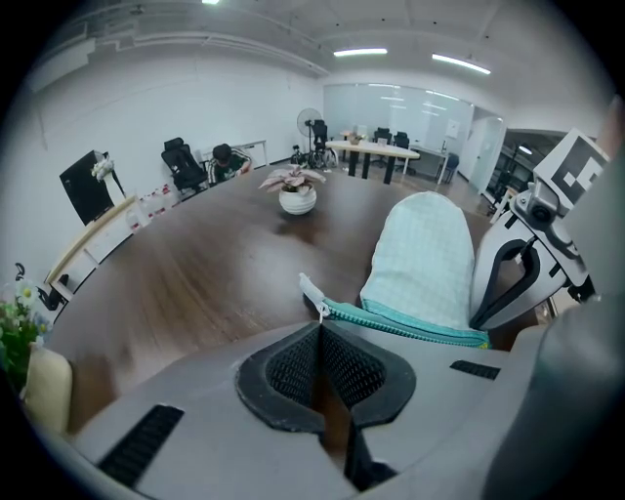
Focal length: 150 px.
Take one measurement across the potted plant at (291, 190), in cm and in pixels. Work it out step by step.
Physical size ≈ 7.1 cm
Edge pixels: (280, 204), (308, 169)
Size in the image = √((308 - 280)² + (204 - 169)²) = 45 px
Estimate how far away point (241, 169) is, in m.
1.51
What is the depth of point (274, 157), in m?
3.43
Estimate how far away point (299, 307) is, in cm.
13.0
